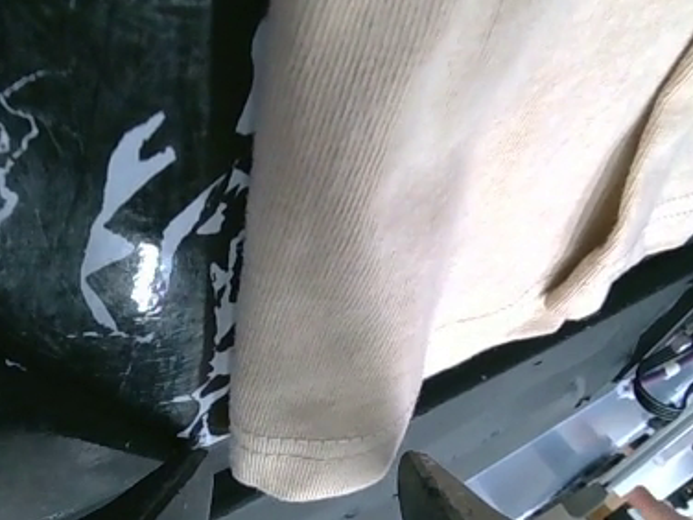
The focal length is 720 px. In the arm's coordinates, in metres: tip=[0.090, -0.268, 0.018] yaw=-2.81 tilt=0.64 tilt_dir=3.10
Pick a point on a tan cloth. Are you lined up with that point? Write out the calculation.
Tan cloth: pixel (513, 107)
Where the gripper would land if lowered vertically: (295, 461)
Gap right in the image ≈ 0.045 m
Gap up in the image ≈ 0.064 m
Image right, in the arm's axes = (cos(yaw), sin(yaw)) = (cos(-2.81), sin(-2.81)) = (-0.946, -0.326)
Image up, in the arm's axes = (-sin(yaw), cos(yaw)) = (0.326, -0.946)
Move = gap right × image right + gap up × image up = 0.045 × (-0.946, -0.326) + 0.064 × (0.326, -0.946) = (-0.022, -0.075) m
New position = tip + move = (0.090, -0.268) + (-0.022, -0.075) = (0.068, -0.343) m
Distance to move = √((-0.022)² + (-0.075)²) = 0.078 m
Lined up (within 0.02 m)? 0.078 ≥ 0.02, so no
